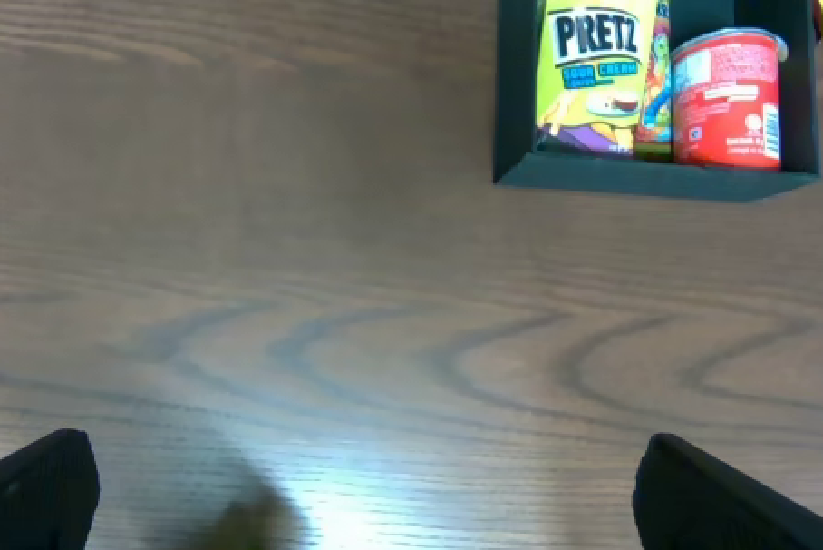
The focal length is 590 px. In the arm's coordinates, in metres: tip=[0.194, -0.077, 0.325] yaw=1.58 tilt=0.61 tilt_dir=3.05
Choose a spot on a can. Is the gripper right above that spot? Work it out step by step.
Can: pixel (726, 62)
Where the gripper would land: (329, 371)
Offset right in the image ~ 0.270 m
Offset up in the image ~ 0.214 m
Image right, in the arm's axes = (cos(yaw), sin(yaw)) = (cos(1.58), sin(1.58)) = (-0.009, 1.000)
Image up, in the arm's axes = (-sin(yaw), cos(yaw)) = (-1.000, -0.009)
Move = offset right * image right + offset up * image up = 0.270 * (-0.009, 1.000) + 0.214 * (-1.000, -0.009) = (-0.216, 0.268) m
Target = tip + move = (0.194, -0.077) + (-0.216, 0.268) = (-0.022, 0.191) m
Length of the move = sqrt((-0.216)**2 + 0.268**2) = 0.344 m
Lined up (within 0.02 m)? 0.344 >= 0.02, so no
